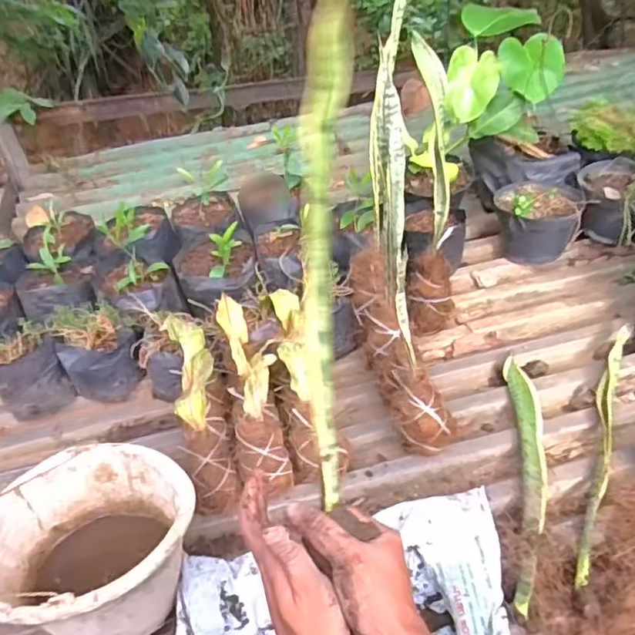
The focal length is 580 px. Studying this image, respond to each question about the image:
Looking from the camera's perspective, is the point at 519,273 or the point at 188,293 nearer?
the point at 188,293

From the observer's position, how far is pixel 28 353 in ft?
3.244

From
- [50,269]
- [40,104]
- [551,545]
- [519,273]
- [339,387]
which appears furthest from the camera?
[40,104]

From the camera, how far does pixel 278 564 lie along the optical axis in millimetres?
428

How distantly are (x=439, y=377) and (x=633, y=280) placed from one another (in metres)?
0.457

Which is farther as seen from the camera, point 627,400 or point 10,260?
point 10,260

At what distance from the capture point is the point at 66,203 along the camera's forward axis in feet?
5.077

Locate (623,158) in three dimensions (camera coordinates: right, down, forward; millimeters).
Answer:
(612, -319, 1168)

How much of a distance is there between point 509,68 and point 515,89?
43 millimetres

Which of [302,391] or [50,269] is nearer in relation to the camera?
[302,391]

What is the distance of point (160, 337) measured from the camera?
3.303 feet

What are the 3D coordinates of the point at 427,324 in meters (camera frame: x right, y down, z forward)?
(0.193, 0.012, 1.025)

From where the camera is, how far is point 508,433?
0.891 meters

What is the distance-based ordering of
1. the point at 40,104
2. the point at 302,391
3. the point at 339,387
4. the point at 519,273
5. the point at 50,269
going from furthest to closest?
the point at 40,104
the point at 519,273
the point at 50,269
the point at 339,387
the point at 302,391

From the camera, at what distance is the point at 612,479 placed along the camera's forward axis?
80.7cm

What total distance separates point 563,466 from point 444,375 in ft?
0.798

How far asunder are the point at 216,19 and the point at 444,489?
230.0cm

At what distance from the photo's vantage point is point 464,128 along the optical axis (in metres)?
1.196

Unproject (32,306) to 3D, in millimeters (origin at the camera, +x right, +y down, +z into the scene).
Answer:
(-508, -20, 1039)

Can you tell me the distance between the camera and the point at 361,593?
1.356 ft

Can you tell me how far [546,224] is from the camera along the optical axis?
1094 mm

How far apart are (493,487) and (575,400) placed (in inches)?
8.98

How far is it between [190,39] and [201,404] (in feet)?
6.620
